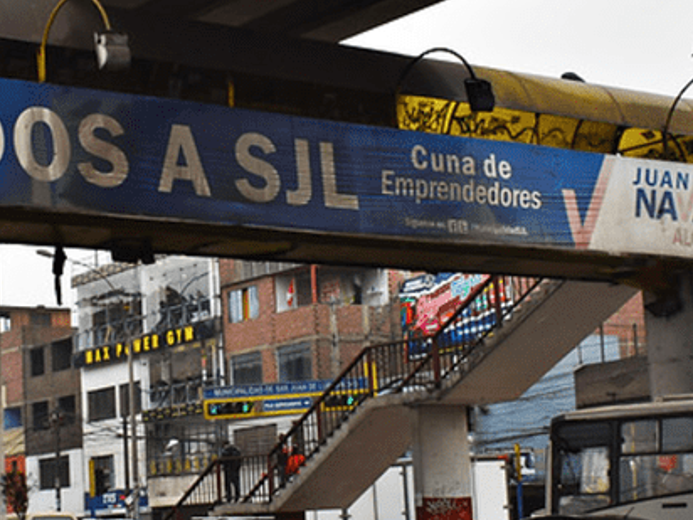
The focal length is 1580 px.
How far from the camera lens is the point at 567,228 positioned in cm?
2306

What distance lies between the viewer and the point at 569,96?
24.8 m

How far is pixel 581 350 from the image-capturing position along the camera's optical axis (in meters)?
59.6

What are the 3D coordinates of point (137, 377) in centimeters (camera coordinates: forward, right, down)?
(7067, -941, 529)

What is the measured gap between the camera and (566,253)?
23330mm

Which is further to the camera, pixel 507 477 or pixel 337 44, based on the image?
pixel 507 477

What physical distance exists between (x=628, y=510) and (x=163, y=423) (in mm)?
42789

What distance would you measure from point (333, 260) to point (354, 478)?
13499 mm

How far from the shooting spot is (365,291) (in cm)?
6293

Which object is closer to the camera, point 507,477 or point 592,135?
point 592,135

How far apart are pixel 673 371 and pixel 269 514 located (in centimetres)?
1125

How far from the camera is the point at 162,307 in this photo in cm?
7013

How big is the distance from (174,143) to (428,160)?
158 inches

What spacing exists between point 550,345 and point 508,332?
1.14 m

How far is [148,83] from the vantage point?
65.8 ft

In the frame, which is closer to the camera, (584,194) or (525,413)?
(584,194)

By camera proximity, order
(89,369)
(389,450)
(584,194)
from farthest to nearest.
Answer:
(89,369) > (389,450) > (584,194)

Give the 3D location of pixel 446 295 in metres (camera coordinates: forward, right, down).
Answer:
(59.46, 3.66, 1.32)

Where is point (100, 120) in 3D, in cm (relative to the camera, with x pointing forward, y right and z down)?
(1807, -282, -160)

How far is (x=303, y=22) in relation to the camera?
22754mm

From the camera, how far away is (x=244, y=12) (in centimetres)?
2215

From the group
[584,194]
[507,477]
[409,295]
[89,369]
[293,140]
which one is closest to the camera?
[293,140]

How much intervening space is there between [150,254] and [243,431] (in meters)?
42.9
